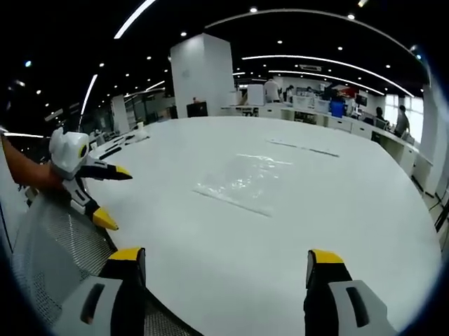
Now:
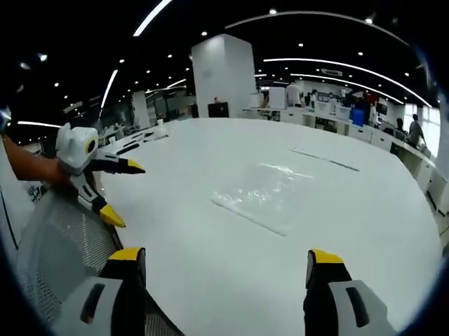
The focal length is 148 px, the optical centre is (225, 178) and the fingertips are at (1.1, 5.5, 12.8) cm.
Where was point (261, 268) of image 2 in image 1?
[250, 249]
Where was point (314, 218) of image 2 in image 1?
[297, 199]
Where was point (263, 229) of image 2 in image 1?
[247, 212]
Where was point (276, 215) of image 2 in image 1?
[259, 199]
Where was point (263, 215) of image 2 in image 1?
[247, 200]
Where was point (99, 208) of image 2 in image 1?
[92, 211]
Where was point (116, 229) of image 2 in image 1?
[107, 232]
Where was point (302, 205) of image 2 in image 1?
[284, 189]
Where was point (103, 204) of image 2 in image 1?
[96, 207]
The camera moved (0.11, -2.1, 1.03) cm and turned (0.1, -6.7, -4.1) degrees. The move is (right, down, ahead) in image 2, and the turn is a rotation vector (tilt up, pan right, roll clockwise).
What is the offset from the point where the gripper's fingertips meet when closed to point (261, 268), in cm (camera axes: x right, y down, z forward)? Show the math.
Match in image 1: (250, 249)
Lens distortion: too large to triangulate
Depth by eye ≈ 16.8 cm
Right of the camera ≈ 4.8 cm
Down from the camera ≈ 12.0 cm
Offset = (right, down, depth) − fingertips = (4.8, 12.0, 16.8) − (1.1, 5.5, 12.8) = (3.7, 6.5, 4.0) cm
Between the fingers? no
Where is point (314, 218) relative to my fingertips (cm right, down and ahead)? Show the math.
Match in image 1: (297, 199)
Lens distortion: too large to triangulate
Depth by eye ≈ 22.9 cm
Right of the camera ≈ 16.4 cm
Down from the camera ≈ 7.2 cm
Offset = (right, down, depth) − fingertips = (16.4, 7.2, 22.9) − (1.1, 5.5, 12.8) = (15.3, 1.7, 10.1) cm
Between the fingers? no
